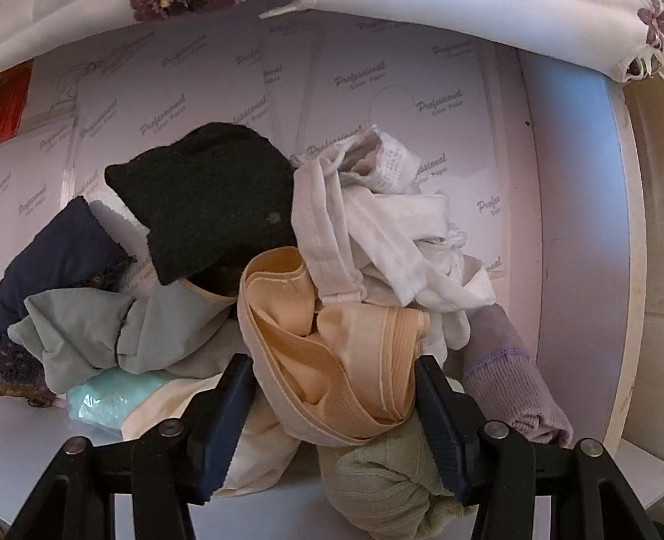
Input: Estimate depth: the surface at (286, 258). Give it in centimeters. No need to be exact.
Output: ~12 cm
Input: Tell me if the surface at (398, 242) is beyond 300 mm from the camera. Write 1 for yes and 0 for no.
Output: 0
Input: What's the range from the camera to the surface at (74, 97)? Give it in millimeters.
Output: ~186 mm
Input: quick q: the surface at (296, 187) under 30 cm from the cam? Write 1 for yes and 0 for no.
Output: 1
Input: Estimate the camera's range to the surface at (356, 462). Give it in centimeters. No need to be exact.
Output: ~12 cm
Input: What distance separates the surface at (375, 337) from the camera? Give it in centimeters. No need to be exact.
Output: ~11 cm
